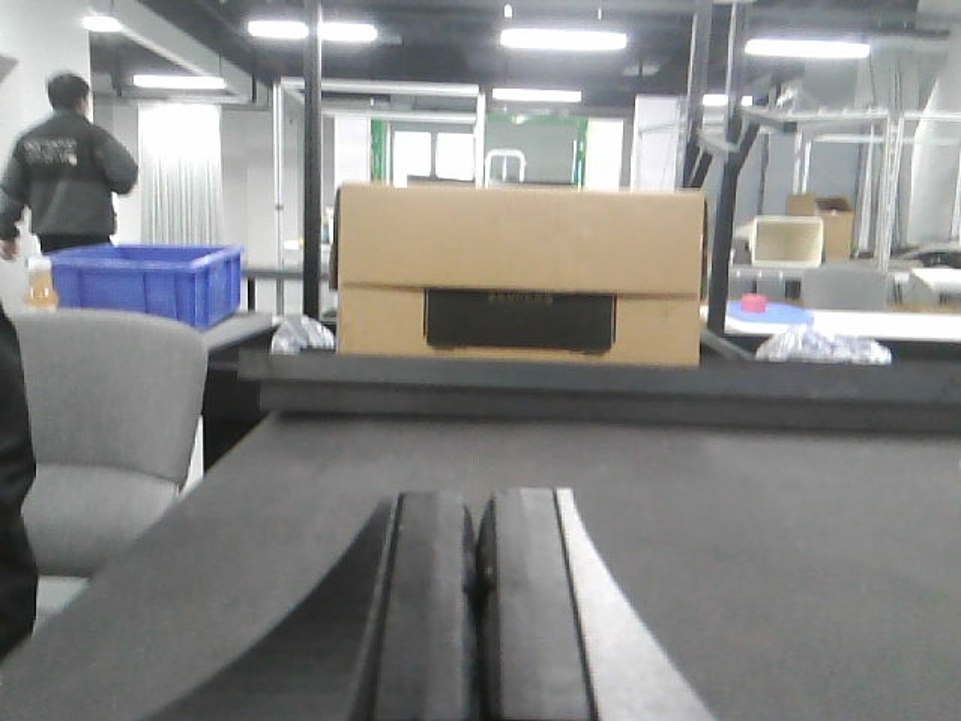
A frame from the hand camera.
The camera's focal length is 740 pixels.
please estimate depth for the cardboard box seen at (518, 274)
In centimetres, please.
About 92.8 cm.
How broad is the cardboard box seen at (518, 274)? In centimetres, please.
Approximately 21.2 cm.
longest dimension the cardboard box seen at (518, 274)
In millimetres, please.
I'd put the cardboard box seen at (518, 274) at 454 mm.
